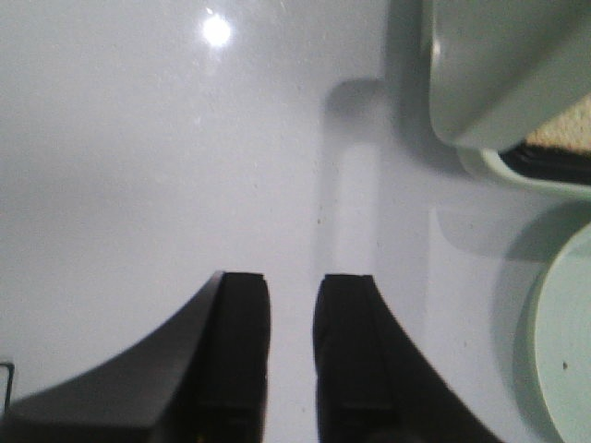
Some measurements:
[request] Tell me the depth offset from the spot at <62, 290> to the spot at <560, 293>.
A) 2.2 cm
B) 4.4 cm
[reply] B
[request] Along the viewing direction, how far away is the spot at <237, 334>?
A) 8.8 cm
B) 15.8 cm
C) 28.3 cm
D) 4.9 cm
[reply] A
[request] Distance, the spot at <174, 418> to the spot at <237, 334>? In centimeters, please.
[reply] 2.5 cm
